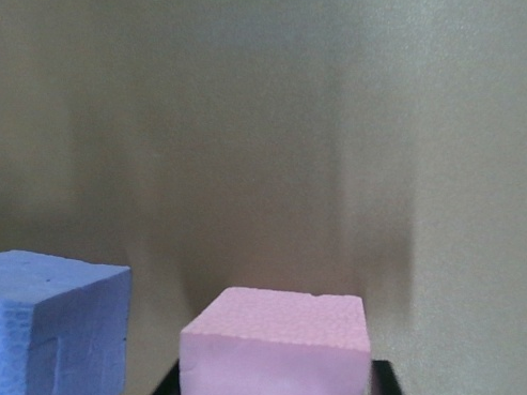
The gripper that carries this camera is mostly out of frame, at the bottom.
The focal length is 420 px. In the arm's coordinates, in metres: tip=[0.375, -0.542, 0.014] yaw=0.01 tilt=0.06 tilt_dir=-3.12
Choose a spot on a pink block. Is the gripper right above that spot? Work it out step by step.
Pink block: at (275, 361)
Spot straight below the gripper: (284, 391)
Gap right in the picture: about 0.002 m
Gap up in the picture: about 0.028 m
Picture right, in the arm's axes = (cos(yaw), sin(yaw)) = (cos(0.01), sin(0.01)) = (1.000, 0.010)
Picture up, in the arm's axes = (-sin(yaw), cos(yaw)) = (-0.010, 1.000)
Move = gap right * picture right + gap up * picture up = 0.002 * (1.000, 0.010) + 0.028 * (-0.010, 1.000) = (0.002, 0.028) m
Goal = tip + move = (0.375, -0.542) + (0.002, 0.028) = (0.377, -0.514) m
Distance to move = sqrt(0.002^2 + 0.028^2) = 0.028 m
Lined up (within 0.02 m)? 0.028 >= 0.02, so no
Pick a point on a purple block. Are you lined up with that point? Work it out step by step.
Purple block: at (46, 316)
Spot straight below the gripper: (284, 391)
Gap right in the picture: about -0.073 m
Gap up in the picture: about 0.040 m
Picture right, in the arm's axes = (cos(yaw), sin(yaw)) = (cos(0.01), sin(0.01)) = (1.000, 0.010)
Picture up, in the arm's axes = (-sin(yaw), cos(yaw)) = (-0.010, 1.000)
Move = gap right * picture right + gap up * picture up = -0.073 * (1.000, 0.010) + 0.040 * (-0.010, 1.000) = (-0.073, 0.039) m
Goal = tip + move = (0.375, -0.542) + (-0.073, 0.039) = (0.302, -0.503) m
Distance to move = sqrt((-0.073)^2 + 0.039^2) = 0.083 m
Lined up (within 0.02 m)? 0.083 >= 0.02, so no
